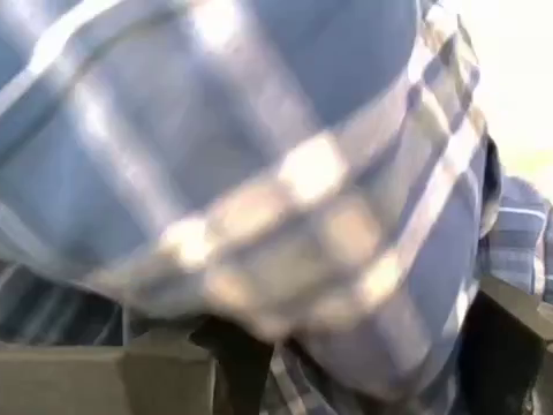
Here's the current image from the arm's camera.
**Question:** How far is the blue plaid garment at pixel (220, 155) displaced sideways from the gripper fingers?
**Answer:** The horizontal offset in the image from the tool tip to the blue plaid garment at pixel (220, 155) is 1.0in left.

